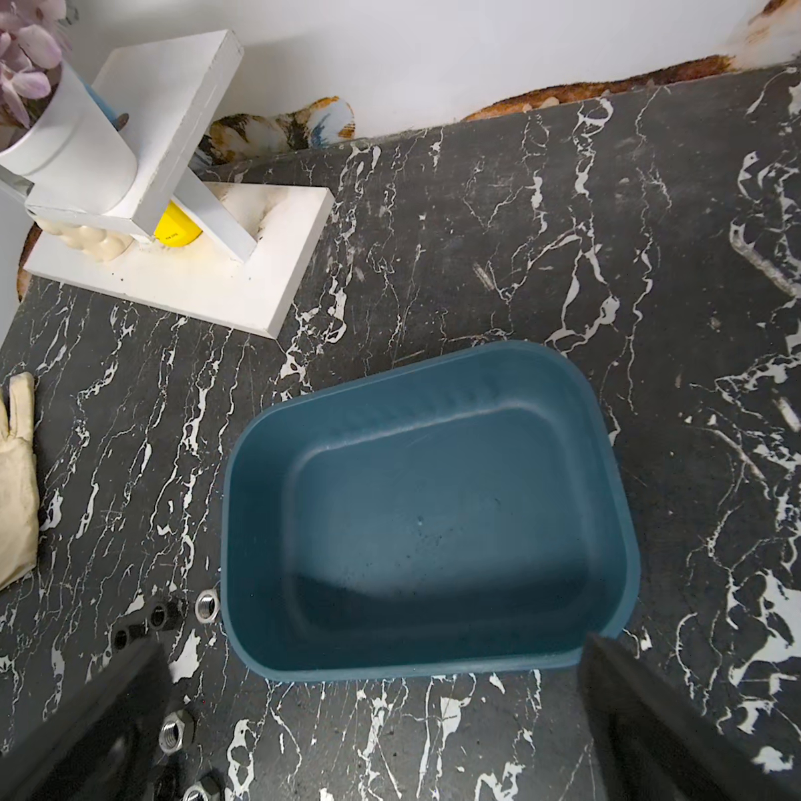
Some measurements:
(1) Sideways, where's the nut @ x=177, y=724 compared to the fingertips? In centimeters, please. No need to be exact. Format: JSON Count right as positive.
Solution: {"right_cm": -15}
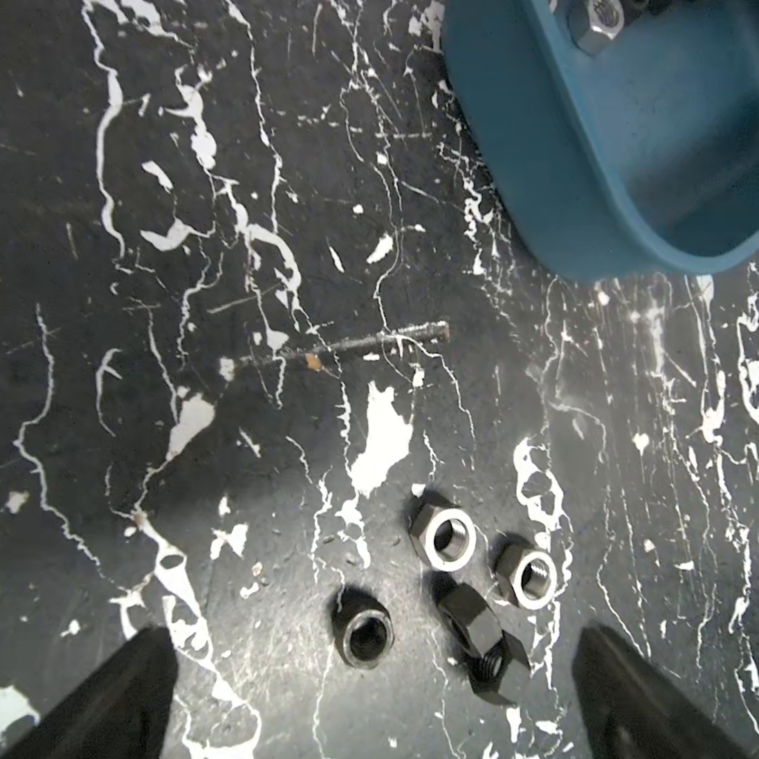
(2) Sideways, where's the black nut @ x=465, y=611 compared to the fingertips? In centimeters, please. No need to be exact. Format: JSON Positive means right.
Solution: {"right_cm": 3}
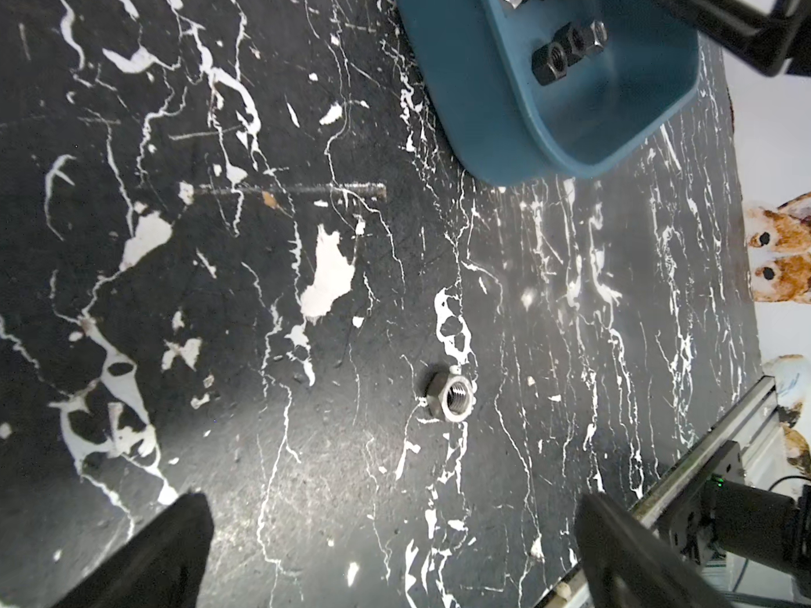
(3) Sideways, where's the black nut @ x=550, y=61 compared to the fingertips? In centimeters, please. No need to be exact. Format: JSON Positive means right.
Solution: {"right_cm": 11}
